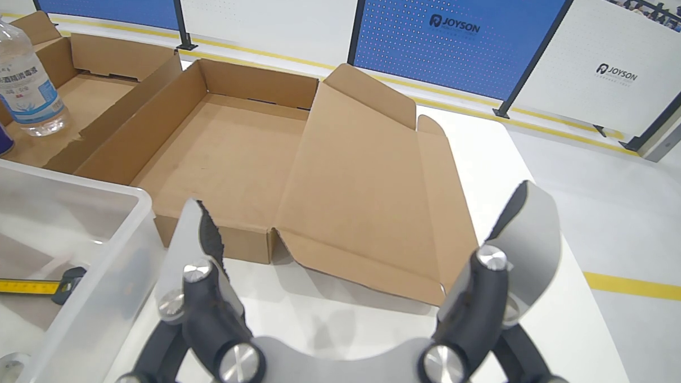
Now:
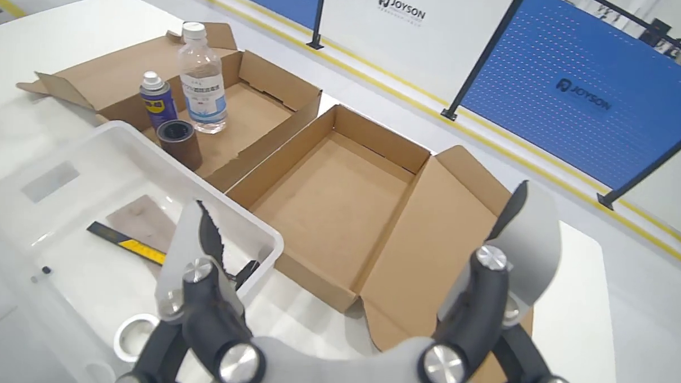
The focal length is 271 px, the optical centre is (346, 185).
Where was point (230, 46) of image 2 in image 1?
[53, 35]
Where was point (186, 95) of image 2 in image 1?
[1, 94]
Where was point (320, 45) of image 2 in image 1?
[193, 45]
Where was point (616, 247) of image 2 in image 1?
[521, 146]
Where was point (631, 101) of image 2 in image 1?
[493, 18]
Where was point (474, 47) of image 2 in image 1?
[347, 6]
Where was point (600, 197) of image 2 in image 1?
[496, 111]
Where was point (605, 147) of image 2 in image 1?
[486, 66]
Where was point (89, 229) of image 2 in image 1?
out of view
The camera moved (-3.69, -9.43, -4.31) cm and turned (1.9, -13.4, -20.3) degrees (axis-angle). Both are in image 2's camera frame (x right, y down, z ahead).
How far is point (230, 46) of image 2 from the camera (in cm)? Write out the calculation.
Same point in image 1: (53, 35)
Lens distortion: too large to triangulate
Depth by eye ≈ 59.0 cm
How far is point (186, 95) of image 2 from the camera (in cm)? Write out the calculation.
Same point in image 1: (1, 94)
Lens distortion: too large to triangulate
Depth by eye ≈ 43.9 cm
